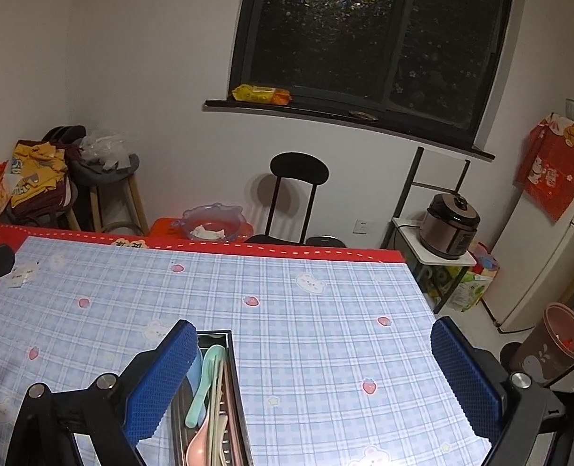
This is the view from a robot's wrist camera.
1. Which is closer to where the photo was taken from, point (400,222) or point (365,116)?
point (365,116)
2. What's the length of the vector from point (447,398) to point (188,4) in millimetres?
1533
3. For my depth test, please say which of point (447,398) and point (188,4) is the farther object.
point (188,4)
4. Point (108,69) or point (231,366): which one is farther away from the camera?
point (108,69)
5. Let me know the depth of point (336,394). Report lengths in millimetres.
411
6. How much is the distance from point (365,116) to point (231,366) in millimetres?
1234
